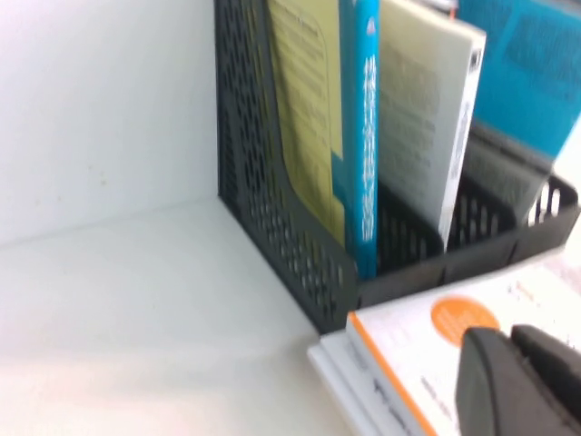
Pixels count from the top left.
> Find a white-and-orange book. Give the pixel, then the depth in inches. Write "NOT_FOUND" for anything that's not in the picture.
(427, 355), 14.8 in
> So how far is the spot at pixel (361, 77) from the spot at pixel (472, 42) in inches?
~2.8 in
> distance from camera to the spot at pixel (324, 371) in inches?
That's 15.8 in.
